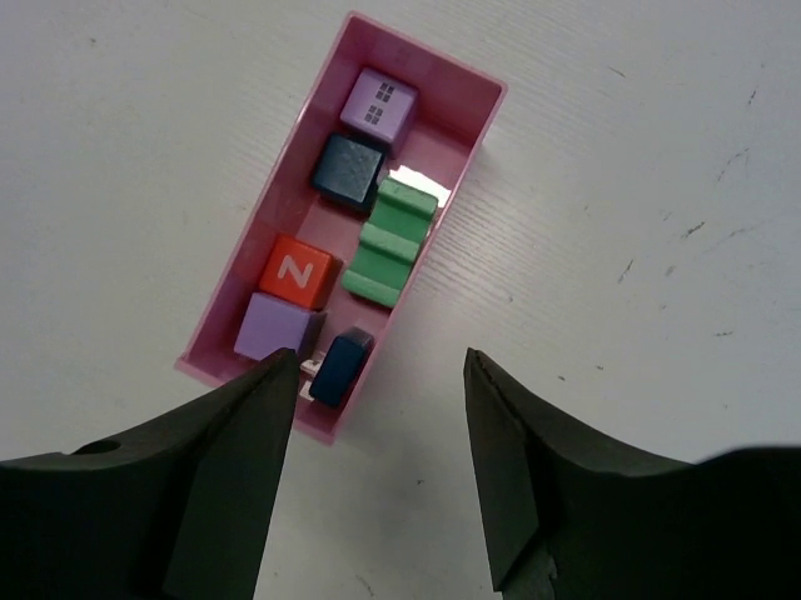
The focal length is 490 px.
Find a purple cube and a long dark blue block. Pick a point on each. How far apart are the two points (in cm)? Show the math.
Purple cube: at (379, 106), depth ≈ 23.9 cm
Long dark blue block: at (348, 350), depth ≈ 21.2 cm
Difference across the image ≈ 11.7 cm
Depth difference = 23.9 − 21.2 = 2.7 cm
Distance = √(difference across the image² + depth difference²) = √(11.7² + 2.7²) = 12.0 cm
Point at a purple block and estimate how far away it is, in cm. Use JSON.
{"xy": [277, 324], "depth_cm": 22.8}
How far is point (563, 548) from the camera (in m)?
0.063
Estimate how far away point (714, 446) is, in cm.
27.1
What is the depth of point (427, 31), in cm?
27.2
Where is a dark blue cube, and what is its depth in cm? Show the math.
Pixel: (348, 163)
Edge pixels: (338, 202), (360, 141)
Apparent span = √((360 − 338)² + (202 − 141)²) = 65 px
Real span ≈ 3.2 cm
Depth = focal length × real span / apparent span = 490 × 3.2 / 65 = 24.1 cm
